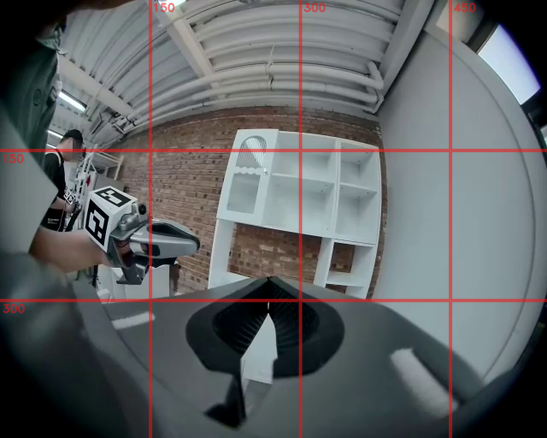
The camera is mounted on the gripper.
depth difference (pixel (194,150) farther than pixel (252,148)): 45.7 centimeters
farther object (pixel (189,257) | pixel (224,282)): Pixel (189,257)
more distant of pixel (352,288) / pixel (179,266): Pixel (179,266)
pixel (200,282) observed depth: 111.6 centimeters
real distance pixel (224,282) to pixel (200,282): 36.7 centimeters
